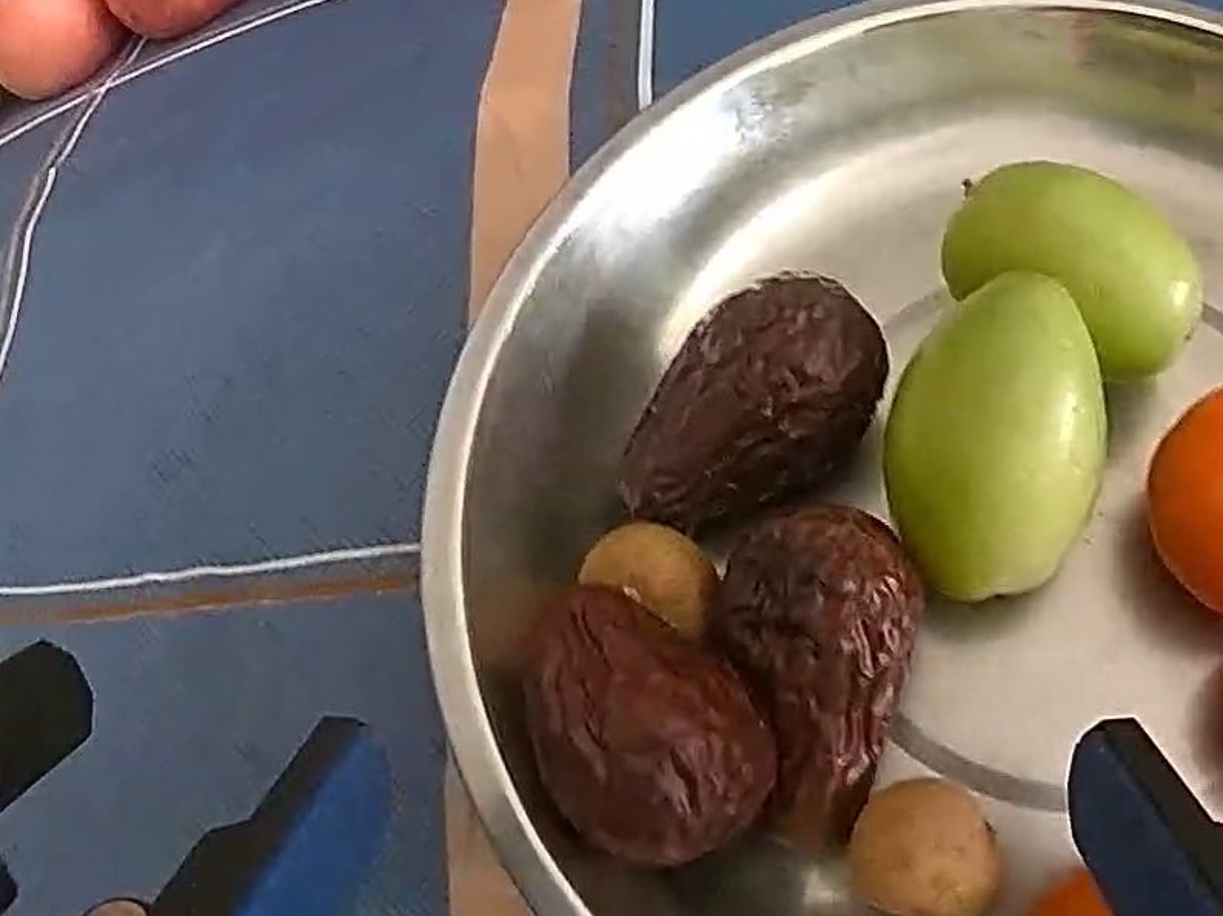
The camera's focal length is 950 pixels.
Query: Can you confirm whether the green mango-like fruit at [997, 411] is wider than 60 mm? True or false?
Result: false
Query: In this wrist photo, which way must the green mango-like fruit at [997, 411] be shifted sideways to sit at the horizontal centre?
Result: left
